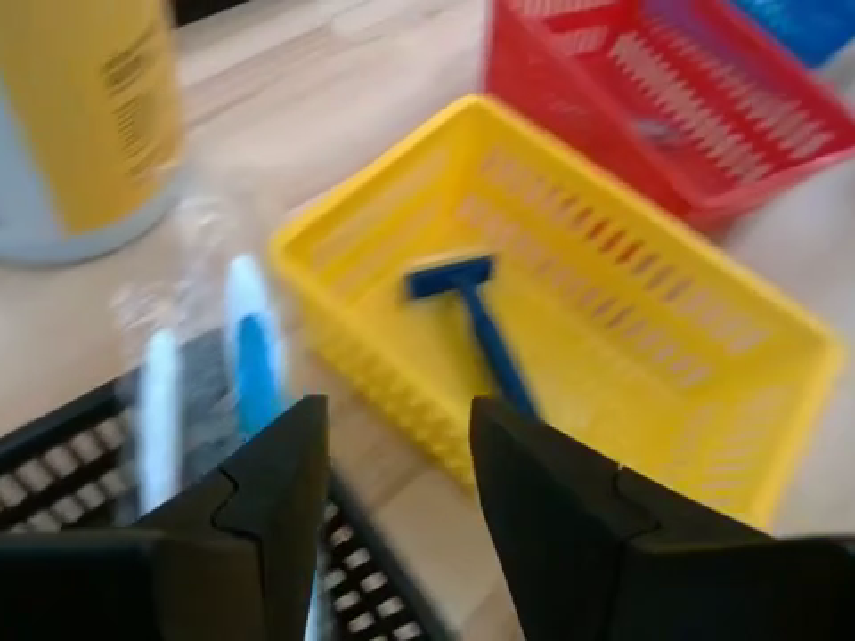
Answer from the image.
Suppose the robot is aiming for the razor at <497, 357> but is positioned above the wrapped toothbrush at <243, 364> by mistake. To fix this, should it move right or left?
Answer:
right
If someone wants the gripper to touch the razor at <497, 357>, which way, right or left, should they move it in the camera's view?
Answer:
right
